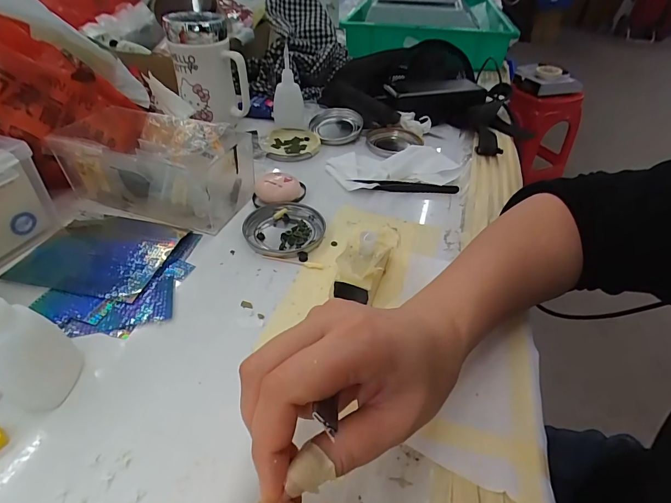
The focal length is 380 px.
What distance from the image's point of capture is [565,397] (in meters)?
0.95

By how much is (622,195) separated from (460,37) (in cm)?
56.6

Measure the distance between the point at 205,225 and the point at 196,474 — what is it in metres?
0.23

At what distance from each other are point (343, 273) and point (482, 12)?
1.21 meters

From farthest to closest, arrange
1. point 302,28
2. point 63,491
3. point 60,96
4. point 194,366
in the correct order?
point 302,28 > point 60,96 > point 194,366 > point 63,491

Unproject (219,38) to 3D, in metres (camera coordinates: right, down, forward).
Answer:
(-0.148, -0.272, 0.482)

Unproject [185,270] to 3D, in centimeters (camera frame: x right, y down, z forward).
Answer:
(-13.3, 1.7, 33.3)

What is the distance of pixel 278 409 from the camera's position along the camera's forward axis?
0.14 metres

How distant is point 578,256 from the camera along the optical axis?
0.958 ft

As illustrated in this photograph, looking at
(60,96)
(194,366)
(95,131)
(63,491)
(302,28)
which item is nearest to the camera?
(63,491)

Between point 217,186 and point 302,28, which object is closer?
point 217,186

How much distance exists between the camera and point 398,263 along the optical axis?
13.85 inches

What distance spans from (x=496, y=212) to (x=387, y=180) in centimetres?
12.9

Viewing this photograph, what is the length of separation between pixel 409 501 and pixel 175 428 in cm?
14.4

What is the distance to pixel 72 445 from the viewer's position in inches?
8.70

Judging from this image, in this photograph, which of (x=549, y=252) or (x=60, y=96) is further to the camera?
(x=60, y=96)

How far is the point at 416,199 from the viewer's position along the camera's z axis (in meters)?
0.44

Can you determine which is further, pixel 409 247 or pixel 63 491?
pixel 409 247

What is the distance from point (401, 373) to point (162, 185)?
0.973ft

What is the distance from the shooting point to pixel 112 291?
1.009ft

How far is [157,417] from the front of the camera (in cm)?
23.6

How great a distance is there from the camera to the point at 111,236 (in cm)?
36.5

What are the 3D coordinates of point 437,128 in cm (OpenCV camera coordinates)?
(15.7, -19.0, 58.3)
